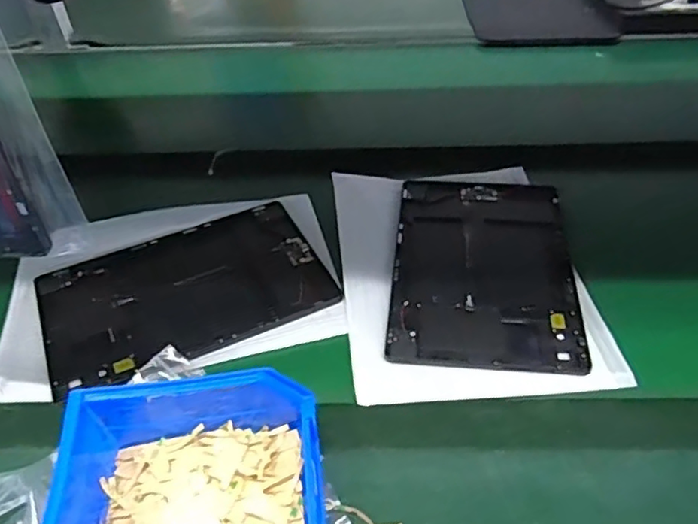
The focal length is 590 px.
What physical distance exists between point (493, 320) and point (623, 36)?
2.098 ft

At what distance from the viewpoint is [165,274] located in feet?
1.770

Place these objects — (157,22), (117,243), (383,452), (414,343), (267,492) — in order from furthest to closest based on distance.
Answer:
(157,22) > (117,243) > (414,343) > (383,452) > (267,492)

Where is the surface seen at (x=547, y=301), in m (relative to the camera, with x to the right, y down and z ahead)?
(0.169, 0.034, 0.495)

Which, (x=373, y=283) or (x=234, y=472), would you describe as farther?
(x=373, y=283)

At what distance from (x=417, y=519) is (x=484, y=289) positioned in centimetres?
22.1

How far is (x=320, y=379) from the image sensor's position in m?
0.441

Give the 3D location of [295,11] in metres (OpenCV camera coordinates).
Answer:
(-0.118, -0.557, 1.349)

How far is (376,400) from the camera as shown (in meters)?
0.423

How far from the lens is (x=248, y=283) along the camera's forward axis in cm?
52.5

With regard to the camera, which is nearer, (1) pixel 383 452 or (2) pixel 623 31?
(1) pixel 383 452

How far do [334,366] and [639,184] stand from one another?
44.7 centimetres

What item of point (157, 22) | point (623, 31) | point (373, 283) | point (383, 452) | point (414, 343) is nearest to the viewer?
point (383, 452)

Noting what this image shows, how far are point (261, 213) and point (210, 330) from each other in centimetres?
16.0

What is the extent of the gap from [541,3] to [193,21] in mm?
799

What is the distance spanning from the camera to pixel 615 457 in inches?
14.79

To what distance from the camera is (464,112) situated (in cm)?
82.4

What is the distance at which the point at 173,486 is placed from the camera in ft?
1.137

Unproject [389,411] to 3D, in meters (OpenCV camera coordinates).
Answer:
(0.029, 0.108, 0.417)

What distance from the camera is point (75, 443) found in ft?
1.067

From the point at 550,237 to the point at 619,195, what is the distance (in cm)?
18.0

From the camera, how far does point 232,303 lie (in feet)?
1.664

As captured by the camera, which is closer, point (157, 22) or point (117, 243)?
point (117, 243)
